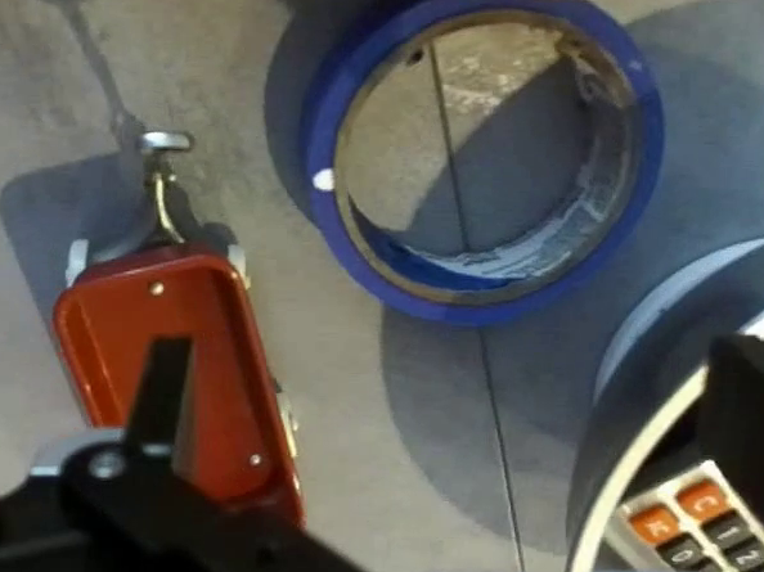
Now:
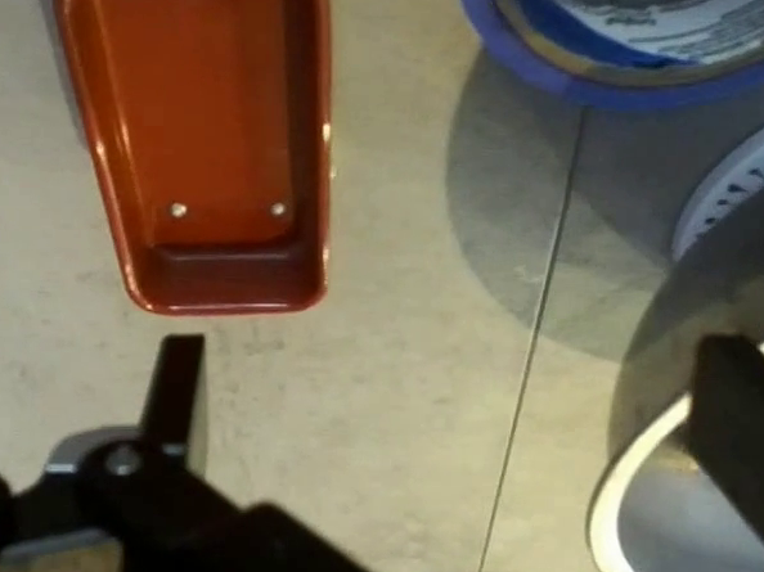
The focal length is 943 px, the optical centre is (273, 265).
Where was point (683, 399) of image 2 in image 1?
[590, 525]
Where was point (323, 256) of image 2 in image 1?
[297, 491]
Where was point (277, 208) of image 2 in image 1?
[254, 459]
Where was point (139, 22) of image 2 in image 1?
[120, 330]
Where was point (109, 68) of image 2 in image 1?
[104, 368]
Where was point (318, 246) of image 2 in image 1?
[292, 483]
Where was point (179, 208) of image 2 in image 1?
hidden
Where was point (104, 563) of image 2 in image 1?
on the gripper
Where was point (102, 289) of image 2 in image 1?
out of view
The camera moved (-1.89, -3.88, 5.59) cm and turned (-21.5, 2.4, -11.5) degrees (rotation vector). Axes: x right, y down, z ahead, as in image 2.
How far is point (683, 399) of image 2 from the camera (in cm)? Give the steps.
In image 1: (590, 525)
Lens distortion: small
Corrected for the turn = (590, 525) rotated by (21.5, -2.4, 11.5) degrees = (514, 217)
Shift in y = 217 - 399 = -182 px
Pixels from centre = 217 - 265 = -48 px
Depth = (focal length × move down - pixels from centre × move ahead) / shift = (943 × (-3.88) - (-48) × 5.59) / (-182) = (-3658.84 - (-268.32)) / (-182) = -3390.52 / (-182) = 18.6 cm
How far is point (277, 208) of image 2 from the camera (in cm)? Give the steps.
In image 1: (254, 459)
Lens distortion: small
Corrected for the turn = (254, 459) rotated by (21.5, -2.4, 11.5) degrees = (212, 91)
Shift in y = 91 - 208 = -117 px
Pixels from centre = 91 - 265 = -174 px
Depth = (focal length × move down - pixels from centre × move ahead) / shift = (943 × (-3.88) - (-174) × 5.59) / (-117) = (-3658.84 - (-972.66)) / (-117) = -2686.18 / (-117) = 23.0 cm
